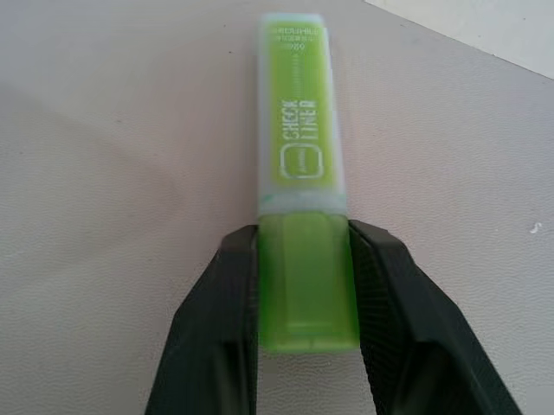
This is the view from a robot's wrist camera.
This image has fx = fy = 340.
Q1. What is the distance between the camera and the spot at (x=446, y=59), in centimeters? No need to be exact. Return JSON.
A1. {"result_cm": 13}

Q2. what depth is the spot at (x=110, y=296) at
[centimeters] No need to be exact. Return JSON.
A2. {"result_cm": 9}

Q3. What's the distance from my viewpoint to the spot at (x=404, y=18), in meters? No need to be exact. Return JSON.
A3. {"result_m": 0.14}

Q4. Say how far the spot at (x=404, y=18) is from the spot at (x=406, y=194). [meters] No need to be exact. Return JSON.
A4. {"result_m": 0.08}

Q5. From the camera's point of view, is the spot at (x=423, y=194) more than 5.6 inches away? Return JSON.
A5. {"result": false}

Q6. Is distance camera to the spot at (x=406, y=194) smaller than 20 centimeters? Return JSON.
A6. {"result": true}

